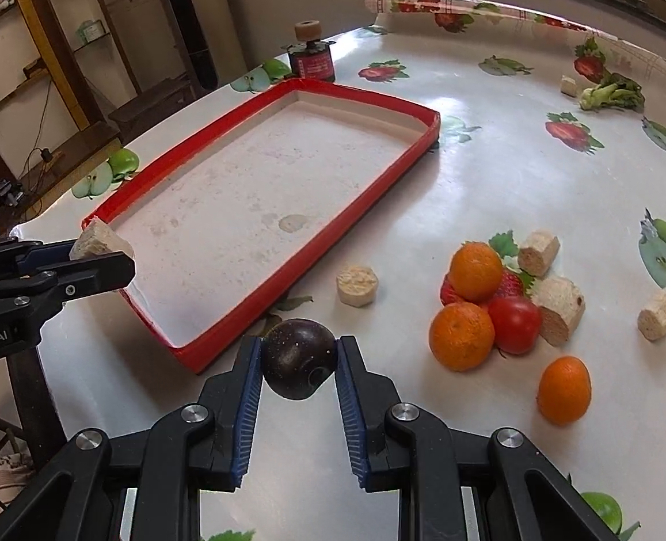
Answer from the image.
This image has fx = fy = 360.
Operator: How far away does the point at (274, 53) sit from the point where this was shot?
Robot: 180.5 cm
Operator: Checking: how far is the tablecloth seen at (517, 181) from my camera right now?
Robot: 27.3 cm
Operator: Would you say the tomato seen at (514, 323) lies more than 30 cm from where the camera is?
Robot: no
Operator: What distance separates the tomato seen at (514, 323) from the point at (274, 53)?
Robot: 213.9 cm
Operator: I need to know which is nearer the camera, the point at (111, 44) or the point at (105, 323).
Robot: the point at (105, 323)
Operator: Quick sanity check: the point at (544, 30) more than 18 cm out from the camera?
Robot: yes
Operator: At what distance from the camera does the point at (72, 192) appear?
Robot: 33.2 cm
